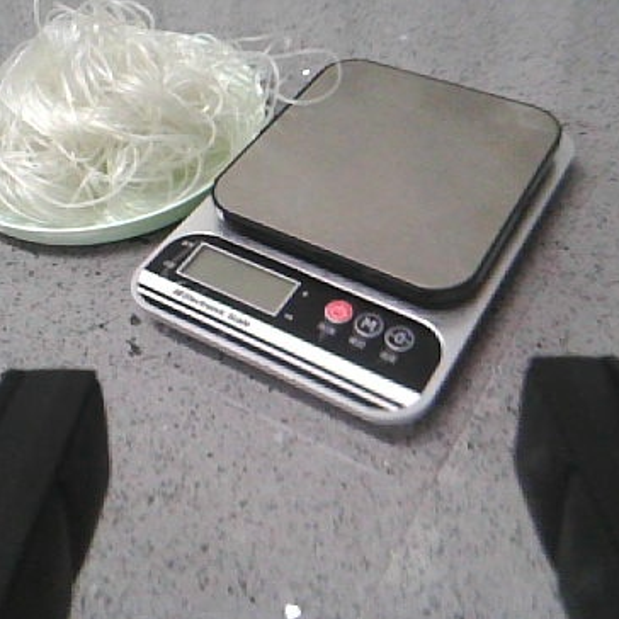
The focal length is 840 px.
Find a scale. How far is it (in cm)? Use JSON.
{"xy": [349, 250], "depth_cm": 36.7}
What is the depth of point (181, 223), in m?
0.406
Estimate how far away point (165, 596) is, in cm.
29.6
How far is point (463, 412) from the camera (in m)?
0.345
